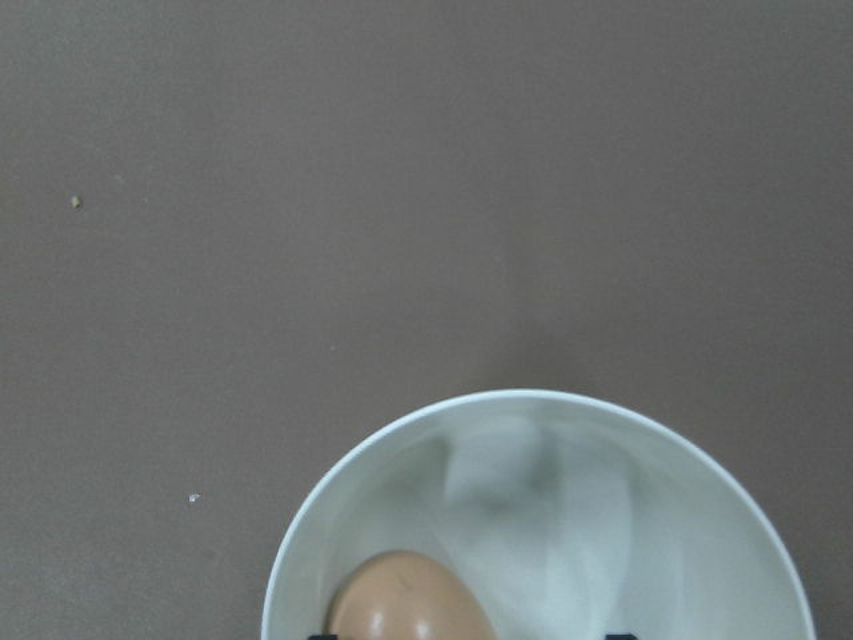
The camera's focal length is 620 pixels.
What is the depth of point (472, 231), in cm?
18.1
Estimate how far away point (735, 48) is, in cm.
17.3
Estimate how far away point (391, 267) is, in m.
0.183
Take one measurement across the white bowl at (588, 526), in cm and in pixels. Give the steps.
Physical size: about 9.9 cm
Edge pixels: (296, 514), (763, 514)
Size in the image = 763 - 296 = 467 px
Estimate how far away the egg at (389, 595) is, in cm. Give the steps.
Physical size: about 3.4 cm
Edge pixels: (336, 595), (473, 595)
Size in the image = 473 - 336 = 137 px
Depth = focal length * physical size / size in the image = 620 * 3.4 / 137 = 15.4 cm
